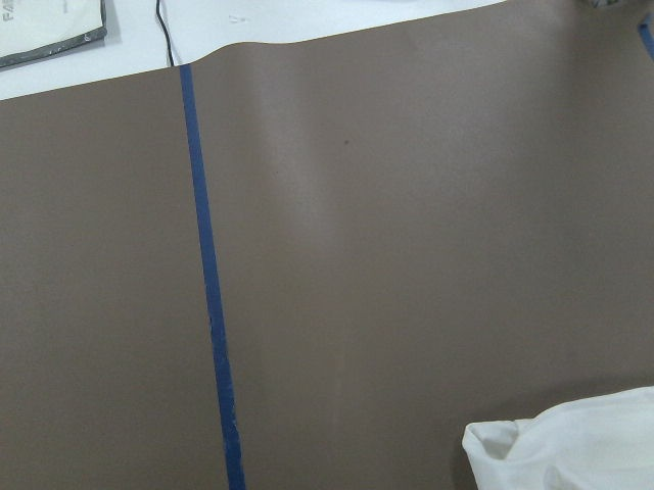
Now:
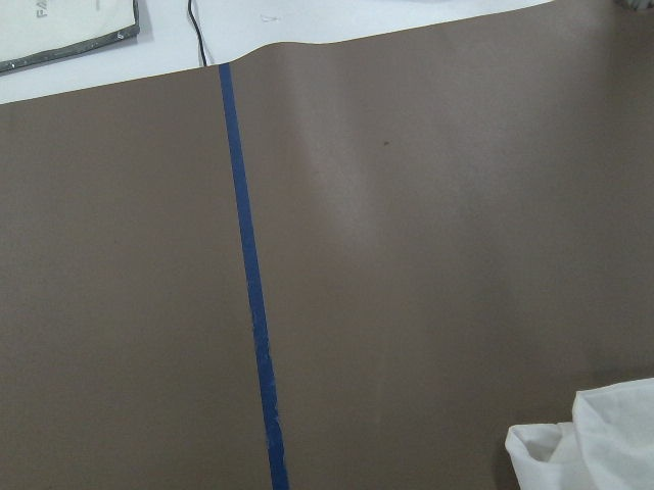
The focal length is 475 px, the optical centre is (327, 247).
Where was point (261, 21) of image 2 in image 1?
[229, 22]
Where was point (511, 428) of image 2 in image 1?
[468, 426]
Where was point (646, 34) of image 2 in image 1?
[606, 30]
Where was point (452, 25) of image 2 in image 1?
[414, 23]
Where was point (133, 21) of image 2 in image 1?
[100, 24]
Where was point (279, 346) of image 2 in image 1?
[237, 349]
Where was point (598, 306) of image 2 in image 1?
[556, 302]
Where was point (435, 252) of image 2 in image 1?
[395, 251]
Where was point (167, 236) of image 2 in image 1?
[124, 239]
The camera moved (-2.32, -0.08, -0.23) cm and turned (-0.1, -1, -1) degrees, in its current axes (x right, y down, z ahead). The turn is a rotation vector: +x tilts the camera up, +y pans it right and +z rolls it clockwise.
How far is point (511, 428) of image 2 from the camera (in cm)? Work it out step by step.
Same point in image 1: (468, 426)
Lens distortion: small
Without the rotation = (468, 426) rotated by (0.1, 1, 1) degrees = (474, 429)
Shift in x = 474 - 511 = -37 px
Pixels from centre = 474 - 327 = 147 px
Depth = (focal length × move right - pixels from centre × move ahead) / shift = (475 × (-2.32) - 147 × (-0.23)) / (-37) = (-1102 - (-33.81)) / (-37) = -1068.19 / (-37) = 28.9 cm
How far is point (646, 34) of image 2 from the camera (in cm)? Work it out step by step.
Same point in image 1: (606, 30)
Lens distortion: small
Without the rotation = (606, 30) rotated by (0.1, 1, 1) degrees = (621, 32)
Shift in x = 621 - 646 = -25 px
Pixels from centre = 621 - 327 = 294 px
Depth = (focal length × move right - pixels from centre × move ahead) / shift = (475 × (-2.32) - 294 × (-0.23)) / (-25) = (-1102 - (-67.62)) / (-25) = -1034.38 / (-25) = 41.4 cm
